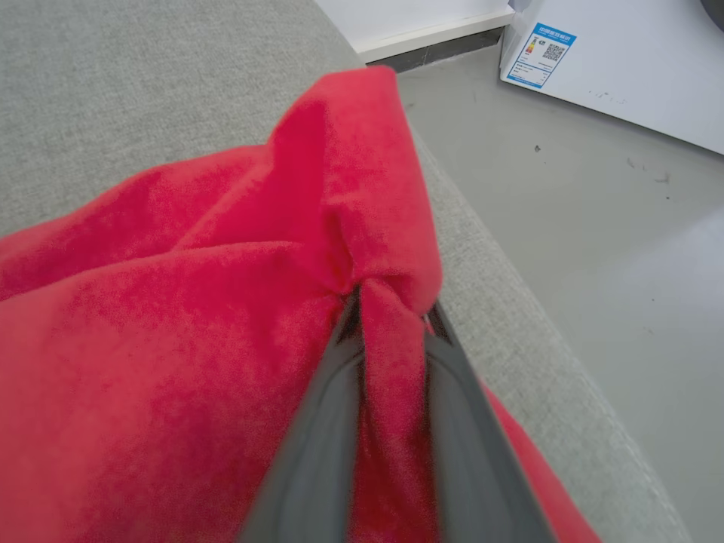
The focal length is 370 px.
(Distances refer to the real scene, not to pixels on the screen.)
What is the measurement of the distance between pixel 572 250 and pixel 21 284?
551 millimetres

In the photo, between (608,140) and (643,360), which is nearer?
(643,360)

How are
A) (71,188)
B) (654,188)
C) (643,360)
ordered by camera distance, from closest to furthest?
(71,188) → (643,360) → (654,188)

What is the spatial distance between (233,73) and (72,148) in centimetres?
7.1

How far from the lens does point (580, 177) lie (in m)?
0.540

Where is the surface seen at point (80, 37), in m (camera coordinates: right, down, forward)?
(-0.122, -0.101, 0.159)

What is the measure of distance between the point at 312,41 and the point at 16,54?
0.413ft

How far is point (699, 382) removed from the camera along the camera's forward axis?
1.452ft

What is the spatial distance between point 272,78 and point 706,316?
63.3 centimetres

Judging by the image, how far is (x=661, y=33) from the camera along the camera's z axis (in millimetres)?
458

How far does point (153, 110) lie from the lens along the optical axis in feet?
0.484

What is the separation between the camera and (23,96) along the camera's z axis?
0.461ft

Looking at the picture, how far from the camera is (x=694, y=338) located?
0.464 meters

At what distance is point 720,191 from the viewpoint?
568 mm

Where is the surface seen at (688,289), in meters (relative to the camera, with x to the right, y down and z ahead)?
(0.474, 0.027, 0.491)

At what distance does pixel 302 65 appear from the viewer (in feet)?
0.585

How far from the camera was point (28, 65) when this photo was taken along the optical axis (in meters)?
0.148

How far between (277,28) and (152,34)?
0.191ft

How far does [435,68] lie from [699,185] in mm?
493

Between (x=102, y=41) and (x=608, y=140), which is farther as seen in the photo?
(x=608, y=140)

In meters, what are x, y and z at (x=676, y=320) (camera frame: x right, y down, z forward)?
(0.437, 0.068, 0.472)

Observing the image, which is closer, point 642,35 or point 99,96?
point 99,96

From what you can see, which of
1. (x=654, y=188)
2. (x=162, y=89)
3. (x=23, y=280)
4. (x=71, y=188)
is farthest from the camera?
(x=654, y=188)
